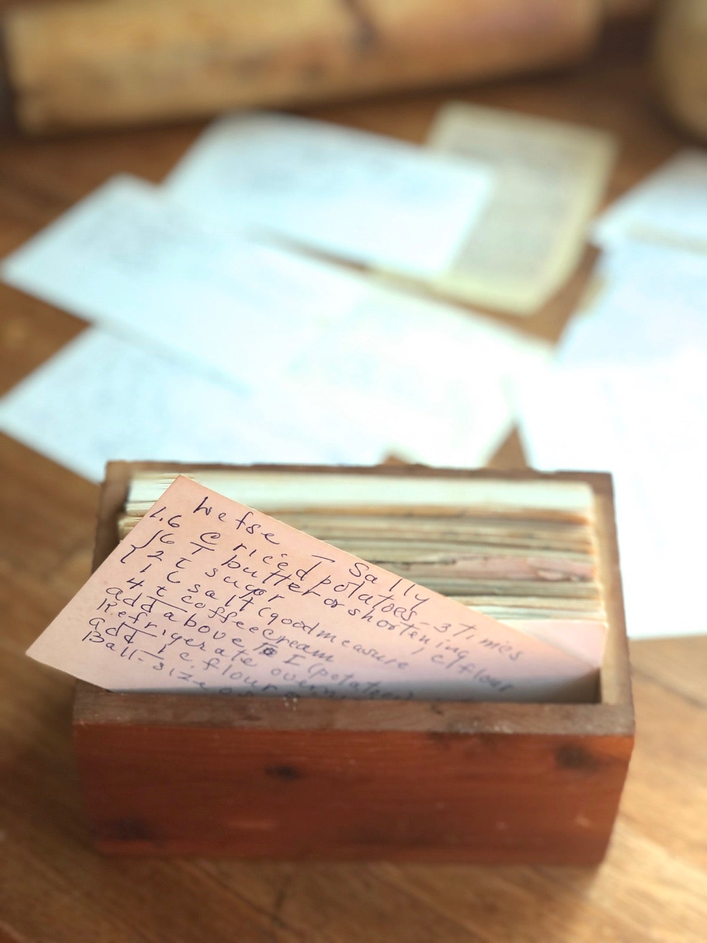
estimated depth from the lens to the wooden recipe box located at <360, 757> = 39 centimeters.
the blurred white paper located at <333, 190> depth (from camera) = 61 centimeters.
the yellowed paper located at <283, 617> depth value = 37 centimeters.
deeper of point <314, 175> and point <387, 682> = Point <314, 175>.
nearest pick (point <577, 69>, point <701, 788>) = Point <701, 788>.
